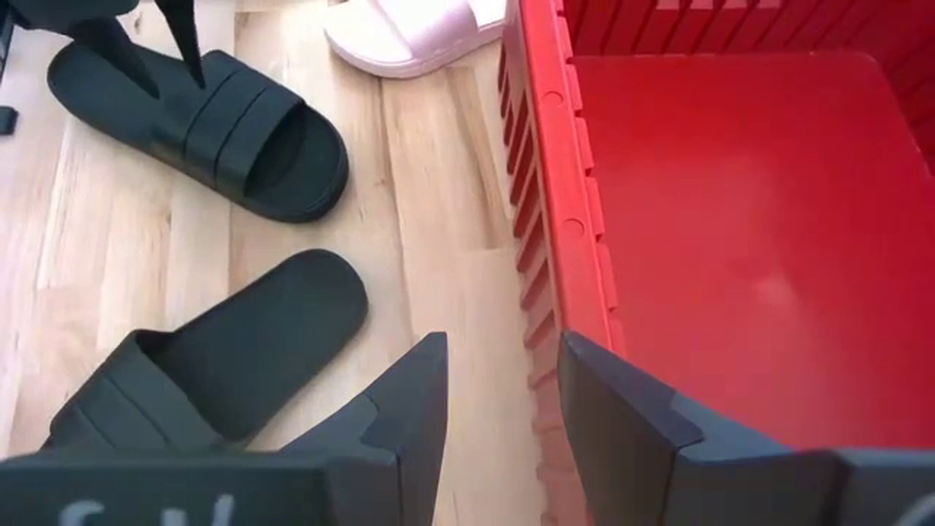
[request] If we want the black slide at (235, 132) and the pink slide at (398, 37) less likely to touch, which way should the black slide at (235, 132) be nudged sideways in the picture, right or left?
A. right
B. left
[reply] B
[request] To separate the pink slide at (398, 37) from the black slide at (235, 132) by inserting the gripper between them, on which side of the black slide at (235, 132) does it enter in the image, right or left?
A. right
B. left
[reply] A
